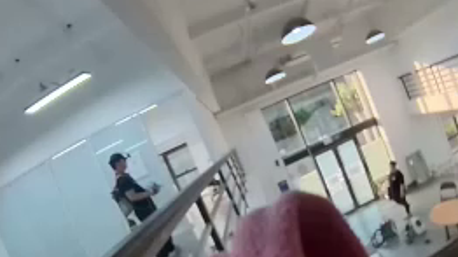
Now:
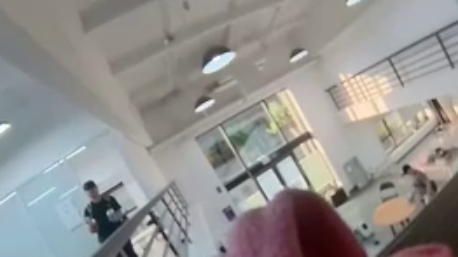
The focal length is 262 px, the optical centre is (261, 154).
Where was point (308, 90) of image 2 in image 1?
[380, 74]
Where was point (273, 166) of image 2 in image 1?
[334, 148]
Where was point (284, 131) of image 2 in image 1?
[349, 114]
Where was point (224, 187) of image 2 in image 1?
[282, 162]
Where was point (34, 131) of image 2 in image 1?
[110, 85]
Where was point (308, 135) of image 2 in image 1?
[374, 121]
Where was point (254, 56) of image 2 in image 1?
[330, 33]
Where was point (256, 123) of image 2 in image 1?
[320, 103]
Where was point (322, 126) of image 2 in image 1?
[389, 114]
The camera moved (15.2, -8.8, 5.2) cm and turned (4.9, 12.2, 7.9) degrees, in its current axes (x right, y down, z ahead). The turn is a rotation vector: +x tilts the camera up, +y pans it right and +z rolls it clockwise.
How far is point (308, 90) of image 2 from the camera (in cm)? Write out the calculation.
Same point in image 1: (380, 74)
Lens distortion: too large to triangulate
Depth ≈ 882.1 cm
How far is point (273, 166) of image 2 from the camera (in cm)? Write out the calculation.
Same point in image 1: (334, 148)
Lens distortion: small
With the camera's turn undone = (334, 148) rotated by (-4.9, -12.2, -7.9) degrees = (277, 164)
Parallax in x = 277 - 273 = 4 px, too small to triangulate
Depth ≈ 846.3 cm
